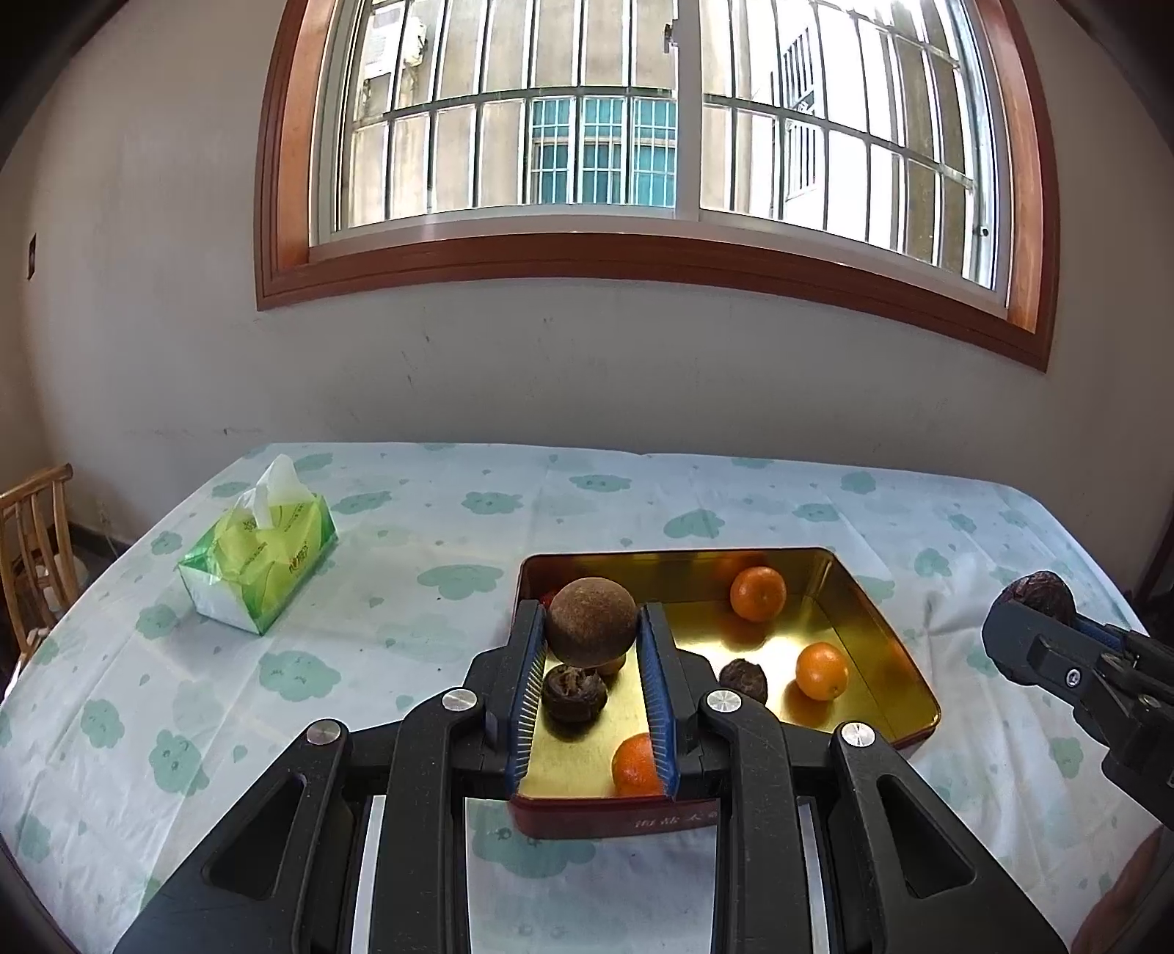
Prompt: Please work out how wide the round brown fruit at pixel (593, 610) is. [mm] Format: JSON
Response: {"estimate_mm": 23}

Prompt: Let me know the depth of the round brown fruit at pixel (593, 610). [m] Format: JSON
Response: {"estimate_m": 0.113}

